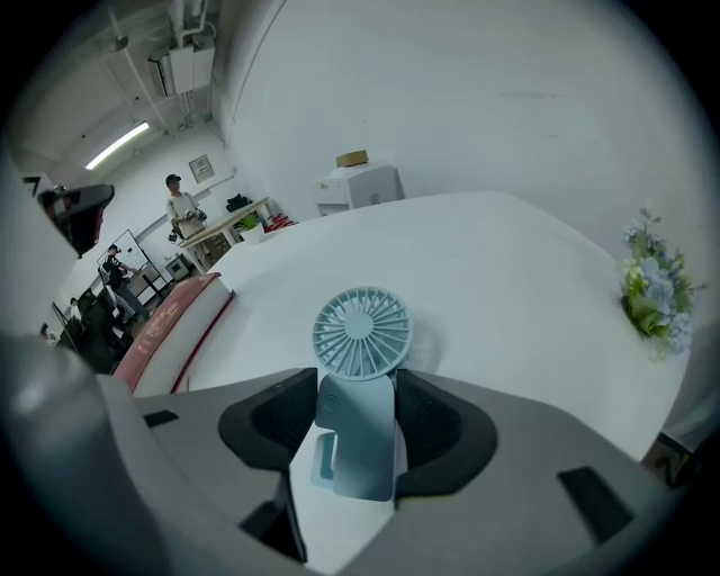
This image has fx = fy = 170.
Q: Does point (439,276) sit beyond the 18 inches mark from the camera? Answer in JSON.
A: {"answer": false}
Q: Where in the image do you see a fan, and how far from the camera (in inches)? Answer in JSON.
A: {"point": [360, 332], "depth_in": 4}
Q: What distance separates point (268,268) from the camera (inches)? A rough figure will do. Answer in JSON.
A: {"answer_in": 12}
